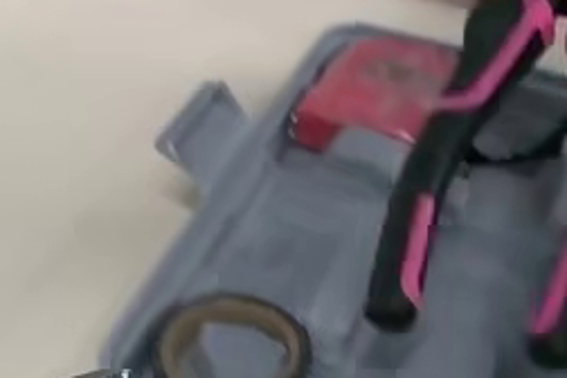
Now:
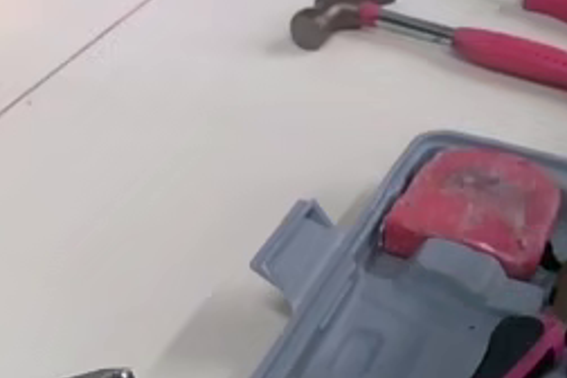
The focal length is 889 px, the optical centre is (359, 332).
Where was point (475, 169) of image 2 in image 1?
[391, 60]
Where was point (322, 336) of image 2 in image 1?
[234, 225]
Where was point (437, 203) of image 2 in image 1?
[353, 93]
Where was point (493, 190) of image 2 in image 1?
[411, 80]
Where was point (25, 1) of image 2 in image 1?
out of view
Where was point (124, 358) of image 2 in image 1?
[15, 251]
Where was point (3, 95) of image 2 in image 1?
out of view
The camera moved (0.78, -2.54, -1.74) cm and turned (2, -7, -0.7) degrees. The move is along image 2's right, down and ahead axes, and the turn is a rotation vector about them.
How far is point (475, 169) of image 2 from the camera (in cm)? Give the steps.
Match in image 1: (391, 60)
Lens distortion: small
Without the rotation = (391, 60) rotated by (-2, 7, 0.7) degrees = (503, 92)
Shift in y = 92 - 169 = -77 px
Pixels from centre = 92 - 332 = -240 px
Depth = (focal length · move down - pixels from centre · move ahead) / shift = (889 · (-2.54) - (-240) · (-1.74)) / (-77) = (-2258.06 - 417.6) / (-77) = -2675.66 / (-77) = 34.7 cm
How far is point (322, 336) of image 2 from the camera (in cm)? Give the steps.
Match in image 1: (234, 225)
Lens distortion: small
Without the rotation = (234, 225) rotated by (-2, 7, 0.7) degrees = (345, 256)
Shift in y = 256 - 336 = -80 px
Pixels from centre = 256 - 332 = -76 px
Depth = (focal length · move down - pixels from centre · move ahead) / shift = (889 · (-2.54) - (-76) · (-1.74)) / (-80) = (-2258.06 - 132.24) / (-80) = -2390.3 / (-80) = 29.9 cm
